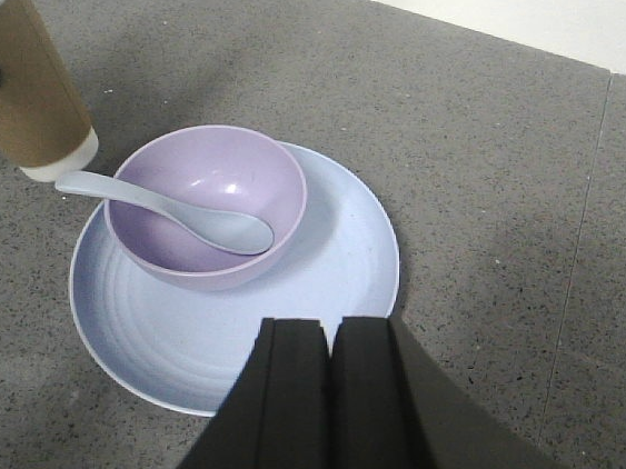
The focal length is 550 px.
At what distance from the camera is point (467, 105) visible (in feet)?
1.744

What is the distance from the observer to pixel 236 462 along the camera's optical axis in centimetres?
7.3

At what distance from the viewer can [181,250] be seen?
15.83 inches

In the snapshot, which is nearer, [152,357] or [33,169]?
[152,357]

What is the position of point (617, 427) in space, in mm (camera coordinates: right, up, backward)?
(194, -123, -354)

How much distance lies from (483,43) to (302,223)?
12.91 inches

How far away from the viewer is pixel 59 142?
1.258 feet

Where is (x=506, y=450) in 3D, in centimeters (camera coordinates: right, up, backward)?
(2.5, -2.8, -7.3)

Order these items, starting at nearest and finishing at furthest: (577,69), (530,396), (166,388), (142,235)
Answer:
1. (166,388)
2. (530,396)
3. (142,235)
4. (577,69)

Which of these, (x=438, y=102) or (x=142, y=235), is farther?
(x=438, y=102)

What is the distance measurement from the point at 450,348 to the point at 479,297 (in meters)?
0.049

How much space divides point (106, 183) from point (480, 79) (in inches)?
15.07

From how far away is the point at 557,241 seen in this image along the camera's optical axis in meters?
0.438

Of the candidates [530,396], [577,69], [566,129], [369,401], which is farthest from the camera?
[577,69]

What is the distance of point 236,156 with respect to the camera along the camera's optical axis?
42.2 centimetres

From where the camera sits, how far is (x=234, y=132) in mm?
411

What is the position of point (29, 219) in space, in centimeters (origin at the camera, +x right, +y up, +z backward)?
(-21.3, 1.2, -42.7)

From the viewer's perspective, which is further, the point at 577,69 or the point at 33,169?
the point at 577,69

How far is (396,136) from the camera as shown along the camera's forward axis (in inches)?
19.72

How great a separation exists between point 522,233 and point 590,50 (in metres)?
0.264

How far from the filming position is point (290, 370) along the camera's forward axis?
95 mm

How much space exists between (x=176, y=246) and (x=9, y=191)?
0.490 ft

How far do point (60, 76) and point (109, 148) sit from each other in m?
0.121
